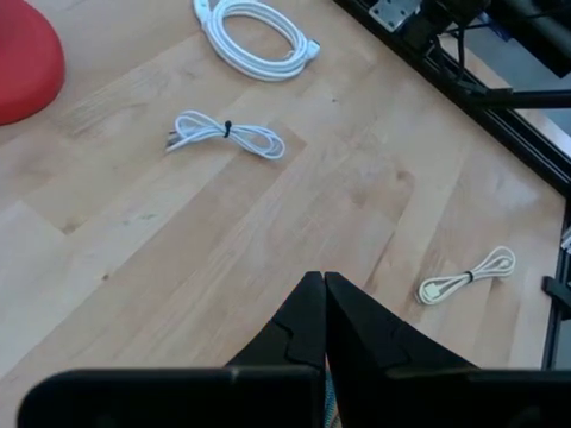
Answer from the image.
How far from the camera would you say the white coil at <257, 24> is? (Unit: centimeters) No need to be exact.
52 cm
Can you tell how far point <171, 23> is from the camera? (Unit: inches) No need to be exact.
18 in
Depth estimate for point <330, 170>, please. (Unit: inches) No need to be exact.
18 in
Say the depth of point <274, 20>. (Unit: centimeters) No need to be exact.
53 cm
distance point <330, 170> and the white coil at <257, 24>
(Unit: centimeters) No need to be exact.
23 cm
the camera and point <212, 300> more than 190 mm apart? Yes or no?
yes
